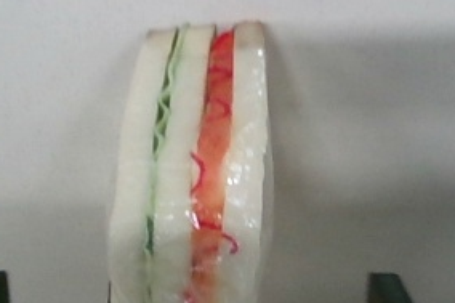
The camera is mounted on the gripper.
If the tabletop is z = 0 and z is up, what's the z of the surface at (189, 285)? Roughly 8.3 centimeters
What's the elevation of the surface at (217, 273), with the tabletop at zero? Roughly 8.2 centimeters
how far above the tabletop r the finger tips Roughly 9.3 centimeters
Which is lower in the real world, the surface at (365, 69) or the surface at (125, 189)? The surface at (365, 69)
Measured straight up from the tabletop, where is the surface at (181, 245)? Roughly 8.3 centimeters
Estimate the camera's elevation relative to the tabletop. Roughly 23.9 centimeters
